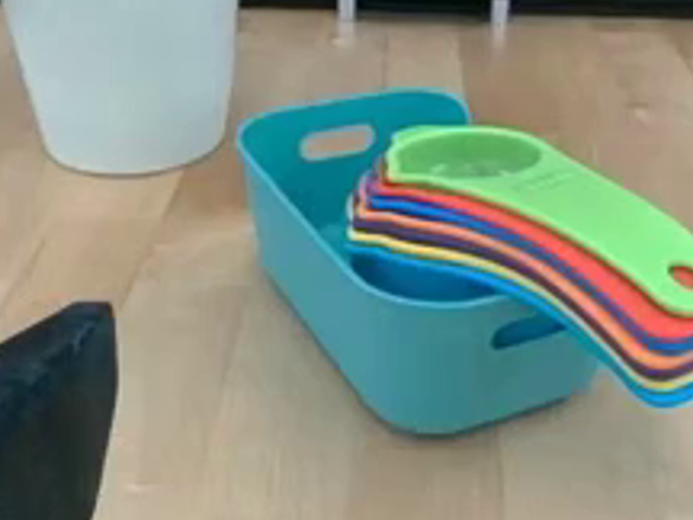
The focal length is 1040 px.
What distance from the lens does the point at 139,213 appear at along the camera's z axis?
19.10 inches

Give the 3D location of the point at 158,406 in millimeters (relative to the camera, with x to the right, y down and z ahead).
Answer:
(-66, 50, 368)

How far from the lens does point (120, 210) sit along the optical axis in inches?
19.21

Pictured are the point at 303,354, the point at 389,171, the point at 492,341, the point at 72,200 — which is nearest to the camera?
the point at 492,341

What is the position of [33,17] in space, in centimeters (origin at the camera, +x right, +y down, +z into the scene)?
(-14.5, -11.2, 46.9)

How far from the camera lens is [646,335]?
29.2 centimetres

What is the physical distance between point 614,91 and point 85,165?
0.31 metres

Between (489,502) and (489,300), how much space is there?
0.07 metres

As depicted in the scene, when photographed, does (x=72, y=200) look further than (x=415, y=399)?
Yes

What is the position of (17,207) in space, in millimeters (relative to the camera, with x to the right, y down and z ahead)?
(-155, -25, 486)

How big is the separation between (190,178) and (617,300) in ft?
0.89

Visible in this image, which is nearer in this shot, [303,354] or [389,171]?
[389,171]

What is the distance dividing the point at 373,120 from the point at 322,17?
0.31 meters

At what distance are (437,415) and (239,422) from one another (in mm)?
70

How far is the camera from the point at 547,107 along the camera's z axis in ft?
1.95

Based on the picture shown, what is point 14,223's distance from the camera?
18.66 inches

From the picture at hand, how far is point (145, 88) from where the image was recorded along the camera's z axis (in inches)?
19.18

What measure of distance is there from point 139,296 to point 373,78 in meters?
0.26

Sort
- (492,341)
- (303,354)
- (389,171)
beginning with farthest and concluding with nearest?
(303,354) > (389,171) > (492,341)

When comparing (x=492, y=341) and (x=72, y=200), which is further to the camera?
(x=72, y=200)

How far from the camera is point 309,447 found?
0.35 m

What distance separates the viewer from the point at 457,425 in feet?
1.13

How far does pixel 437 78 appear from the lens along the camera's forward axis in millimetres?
634
